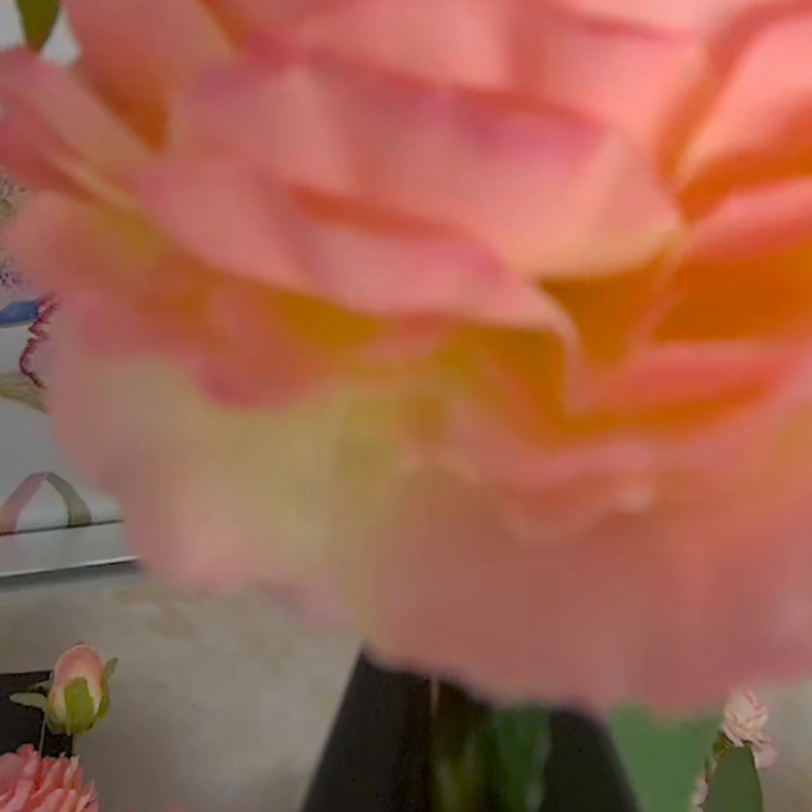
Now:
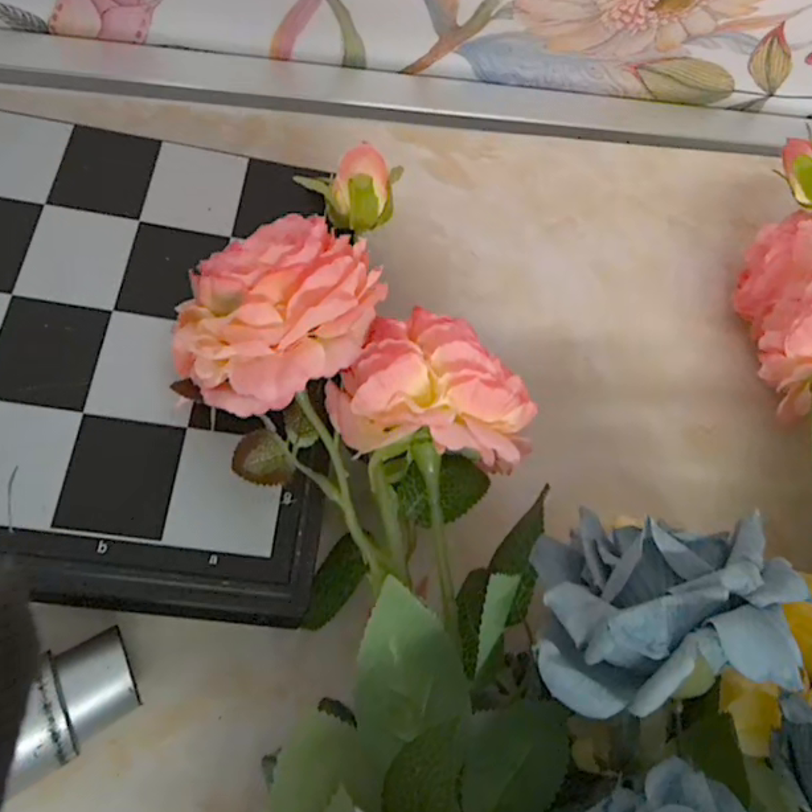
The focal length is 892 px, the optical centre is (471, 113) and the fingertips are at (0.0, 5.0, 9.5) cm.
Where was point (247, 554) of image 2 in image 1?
out of view
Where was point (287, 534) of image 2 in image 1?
out of view
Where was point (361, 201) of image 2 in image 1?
[76, 706]
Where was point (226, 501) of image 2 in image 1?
out of view
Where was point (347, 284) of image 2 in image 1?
out of view
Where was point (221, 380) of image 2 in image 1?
out of view
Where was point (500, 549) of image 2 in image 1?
out of view
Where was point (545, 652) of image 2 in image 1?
out of view
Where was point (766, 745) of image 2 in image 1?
out of view
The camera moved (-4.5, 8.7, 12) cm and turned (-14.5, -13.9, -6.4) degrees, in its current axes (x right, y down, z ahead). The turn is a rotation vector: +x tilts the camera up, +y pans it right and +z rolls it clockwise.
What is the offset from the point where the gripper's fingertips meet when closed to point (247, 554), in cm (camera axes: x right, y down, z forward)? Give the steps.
In image 1: out of view, so can't triangulate
Estimated depth ≈ 29.9 cm
Right of the camera ≈ -7.5 cm
Down from the camera ≈ 13.9 cm
Offset = (right, down, depth) − fingertips = (-7.5, 13.9, 29.9) − (0.0, 5.0, 9.5) = (-7.5, 8.9, 20.4) cm
Would the fingertips close on that exact spot? no
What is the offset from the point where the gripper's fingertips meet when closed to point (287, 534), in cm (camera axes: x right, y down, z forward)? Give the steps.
In image 1: out of view, so can't triangulate
Estimated depth ≈ 30.5 cm
Right of the camera ≈ -6.3 cm
Down from the camera ≈ 13.5 cm
Offset = (right, down, depth) − fingertips = (-6.3, 13.5, 30.5) − (0.0, 5.0, 9.5) = (-6.3, 8.5, 21.0) cm
Would the fingertips close on that exact spot? no
